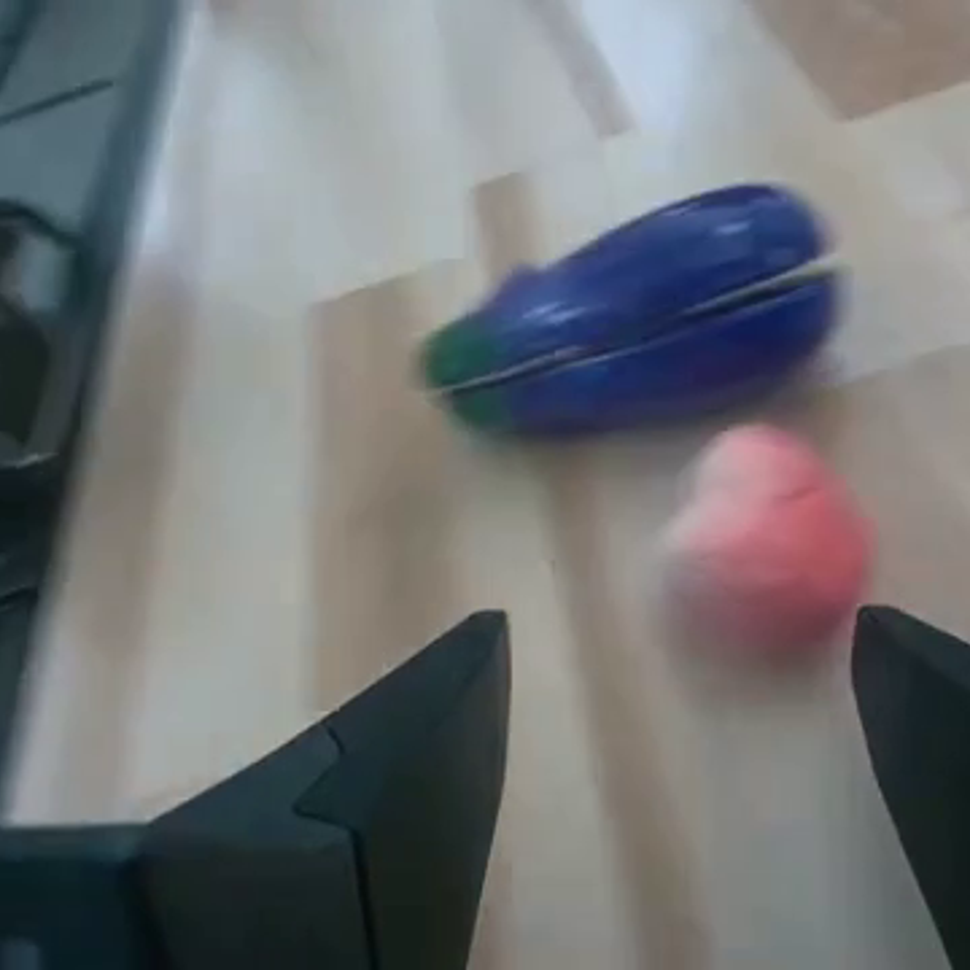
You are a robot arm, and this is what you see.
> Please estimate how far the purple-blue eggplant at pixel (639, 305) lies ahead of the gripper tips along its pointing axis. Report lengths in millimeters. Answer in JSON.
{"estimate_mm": 45}
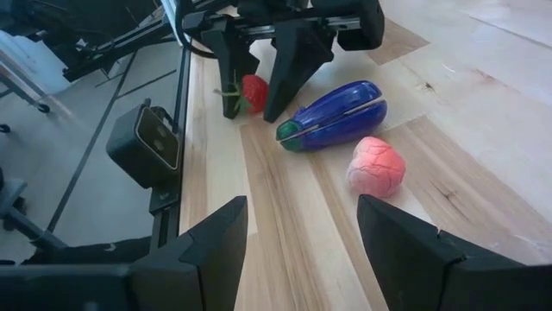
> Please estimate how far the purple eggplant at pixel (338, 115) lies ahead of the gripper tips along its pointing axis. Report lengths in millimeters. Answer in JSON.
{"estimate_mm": 76}
